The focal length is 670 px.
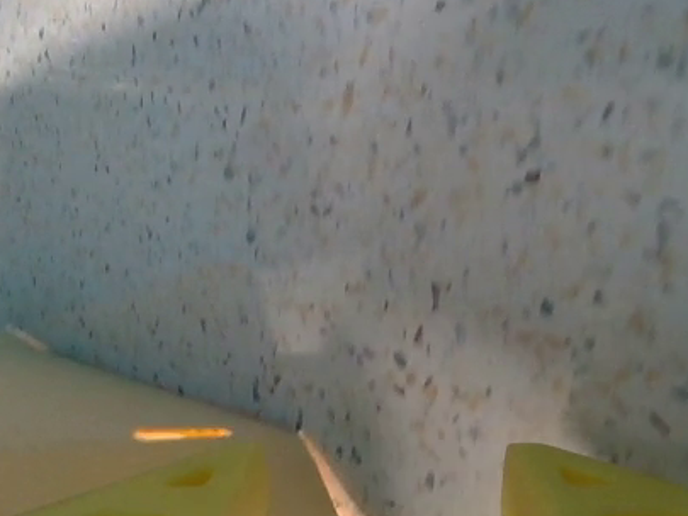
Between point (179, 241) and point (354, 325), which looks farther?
point (179, 241)

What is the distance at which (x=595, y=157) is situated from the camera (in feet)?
0.31

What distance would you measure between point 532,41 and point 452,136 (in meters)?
0.02

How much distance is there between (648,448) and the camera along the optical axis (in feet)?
0.30

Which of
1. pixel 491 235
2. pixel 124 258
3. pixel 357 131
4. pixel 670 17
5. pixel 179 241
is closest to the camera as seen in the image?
pixel 670 17

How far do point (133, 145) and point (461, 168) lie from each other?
0.12 metres

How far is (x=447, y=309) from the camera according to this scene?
0.381 feet

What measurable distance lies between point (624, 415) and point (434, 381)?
35 mm

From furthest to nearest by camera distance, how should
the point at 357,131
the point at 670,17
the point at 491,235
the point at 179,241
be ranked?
1. the point at 179,241
2. the point at 357,131
3. the point at 491,235
4. the point at 670,17

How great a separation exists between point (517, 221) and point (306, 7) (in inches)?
2.64

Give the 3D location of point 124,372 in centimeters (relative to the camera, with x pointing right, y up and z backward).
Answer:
(-6.7, -3.5, -20.8)

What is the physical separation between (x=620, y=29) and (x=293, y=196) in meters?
0.08

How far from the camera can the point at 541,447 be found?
87 millimetres

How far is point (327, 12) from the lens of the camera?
13.3cm

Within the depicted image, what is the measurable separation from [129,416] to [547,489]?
11.5 cm

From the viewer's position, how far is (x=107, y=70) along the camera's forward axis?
20.5cm

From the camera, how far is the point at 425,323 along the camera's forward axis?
12.0 centimetres

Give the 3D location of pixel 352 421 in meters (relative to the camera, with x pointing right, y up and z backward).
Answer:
(0.002, -0.033, -0.136)

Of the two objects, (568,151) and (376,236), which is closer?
(568,151)

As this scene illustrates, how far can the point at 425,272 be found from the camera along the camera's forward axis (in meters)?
0.12

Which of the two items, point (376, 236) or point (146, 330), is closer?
point (376, 236)

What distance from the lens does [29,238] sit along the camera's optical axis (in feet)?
0.86

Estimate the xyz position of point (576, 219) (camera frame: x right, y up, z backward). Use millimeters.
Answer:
(35, 6, -97)
